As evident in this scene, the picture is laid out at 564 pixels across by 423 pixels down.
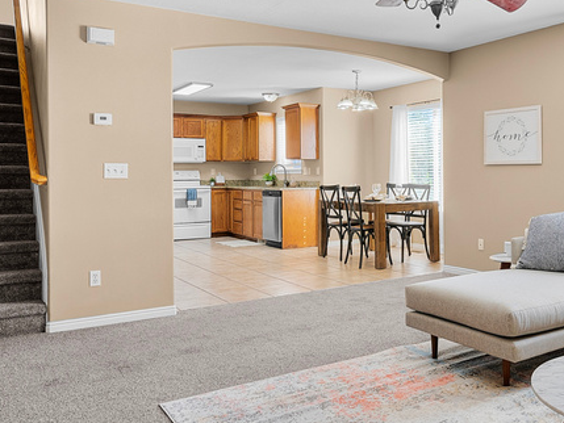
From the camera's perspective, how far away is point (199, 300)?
5.86 meters

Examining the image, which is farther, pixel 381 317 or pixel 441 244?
pixel 441 244

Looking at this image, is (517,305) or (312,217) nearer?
(517,305)

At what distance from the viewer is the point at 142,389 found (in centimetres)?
356

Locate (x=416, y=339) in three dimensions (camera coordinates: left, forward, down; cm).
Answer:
(-91, 406, 86)

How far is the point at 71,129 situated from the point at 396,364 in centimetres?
299

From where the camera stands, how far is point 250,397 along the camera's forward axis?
3.26 m

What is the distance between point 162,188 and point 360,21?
2.17 metres

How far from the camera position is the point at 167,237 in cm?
531

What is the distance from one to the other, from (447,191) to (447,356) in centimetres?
325

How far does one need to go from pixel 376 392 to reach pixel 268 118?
28.5ft

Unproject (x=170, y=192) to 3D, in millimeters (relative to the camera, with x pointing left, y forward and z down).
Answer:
(841, 5288, -169)

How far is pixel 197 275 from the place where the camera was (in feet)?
23.9

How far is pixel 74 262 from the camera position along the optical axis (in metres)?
5.03

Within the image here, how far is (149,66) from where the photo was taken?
5.18 metres

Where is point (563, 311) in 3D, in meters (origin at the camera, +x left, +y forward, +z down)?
(-1.51, 3.07, 0.55)

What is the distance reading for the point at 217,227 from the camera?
11623 mm

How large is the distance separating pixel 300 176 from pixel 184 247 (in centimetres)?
224

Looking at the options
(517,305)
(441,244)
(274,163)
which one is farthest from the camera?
(274,163)

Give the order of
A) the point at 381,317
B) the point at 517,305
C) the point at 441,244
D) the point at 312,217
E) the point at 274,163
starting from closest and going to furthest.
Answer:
the point at 517,305 → the point at 381,317 → the point at 441,244 → the point at 312,217 → the point at 274,163

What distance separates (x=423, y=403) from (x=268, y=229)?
6.84 m

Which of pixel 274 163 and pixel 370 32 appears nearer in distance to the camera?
pixel 370 32

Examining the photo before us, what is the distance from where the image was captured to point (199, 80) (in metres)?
9.30
